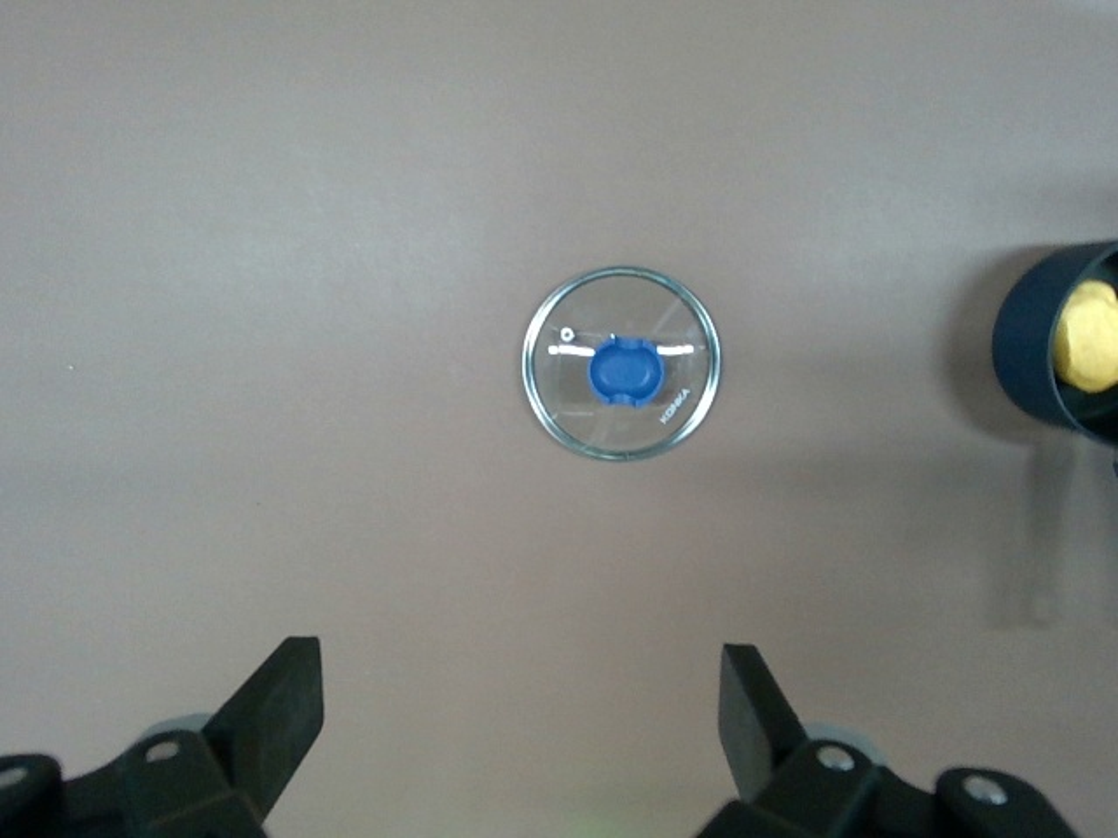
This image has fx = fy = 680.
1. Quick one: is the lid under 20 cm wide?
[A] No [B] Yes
B
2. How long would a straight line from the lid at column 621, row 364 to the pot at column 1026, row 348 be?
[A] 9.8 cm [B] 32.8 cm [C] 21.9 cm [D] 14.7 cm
B
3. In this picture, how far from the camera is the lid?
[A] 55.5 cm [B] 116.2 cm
A
